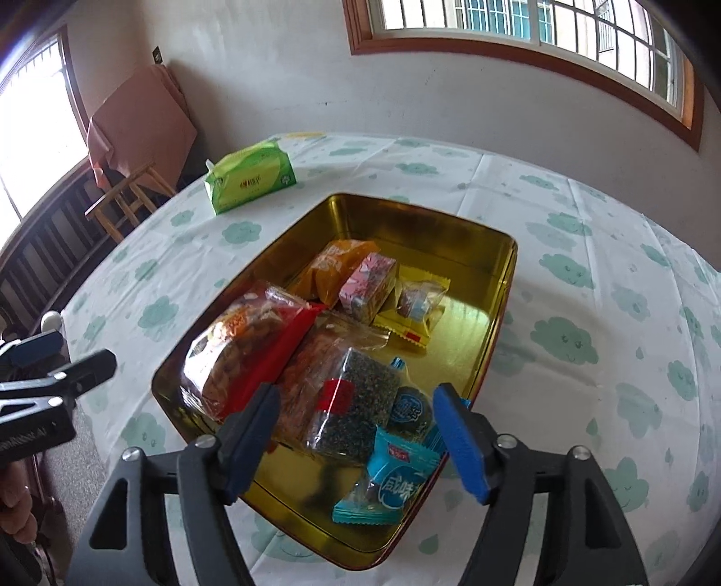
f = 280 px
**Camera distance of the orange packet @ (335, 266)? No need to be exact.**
Approximately 208 mm.

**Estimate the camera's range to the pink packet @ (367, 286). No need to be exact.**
Approximately 192 mm.

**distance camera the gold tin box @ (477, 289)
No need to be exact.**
Approximately 220 mm.

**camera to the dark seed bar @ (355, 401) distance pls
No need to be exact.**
Approximately 136 mm.

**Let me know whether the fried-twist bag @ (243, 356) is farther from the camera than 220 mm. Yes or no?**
No.

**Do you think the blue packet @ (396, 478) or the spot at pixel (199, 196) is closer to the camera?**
The blue packet @ (396, 478).

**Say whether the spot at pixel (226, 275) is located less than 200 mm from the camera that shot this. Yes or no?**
No.

